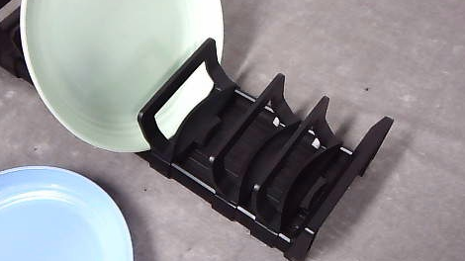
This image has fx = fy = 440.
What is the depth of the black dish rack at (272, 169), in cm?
36.3
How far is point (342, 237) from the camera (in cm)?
38.7
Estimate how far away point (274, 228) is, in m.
0.37
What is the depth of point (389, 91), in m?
0.45
